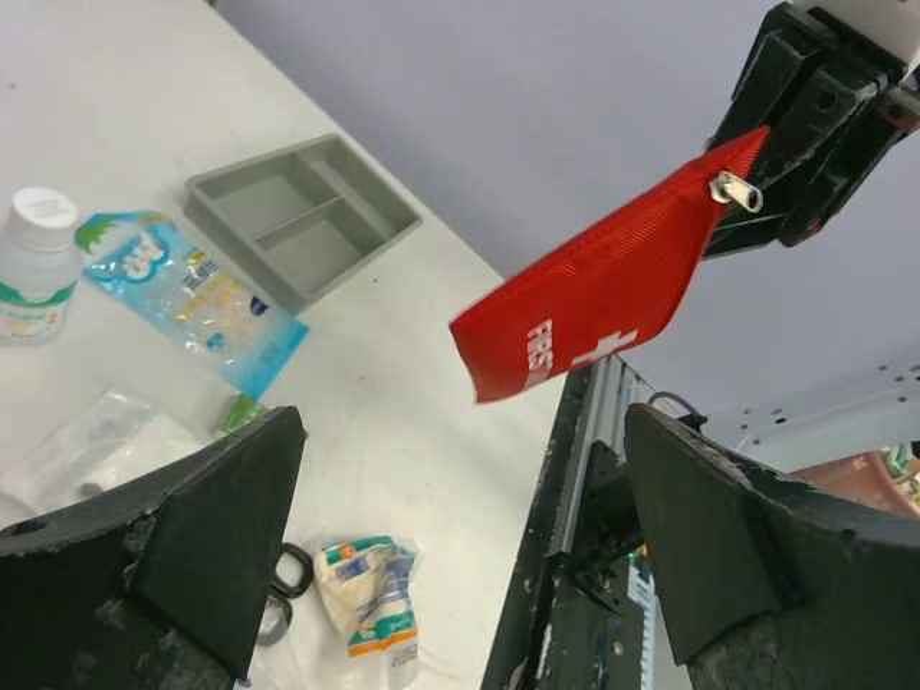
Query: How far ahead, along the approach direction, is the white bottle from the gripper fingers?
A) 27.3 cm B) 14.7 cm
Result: B
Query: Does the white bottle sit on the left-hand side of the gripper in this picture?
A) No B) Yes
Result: B
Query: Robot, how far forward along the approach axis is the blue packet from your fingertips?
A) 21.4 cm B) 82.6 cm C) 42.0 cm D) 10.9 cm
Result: A
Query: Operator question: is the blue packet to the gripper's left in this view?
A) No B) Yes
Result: B
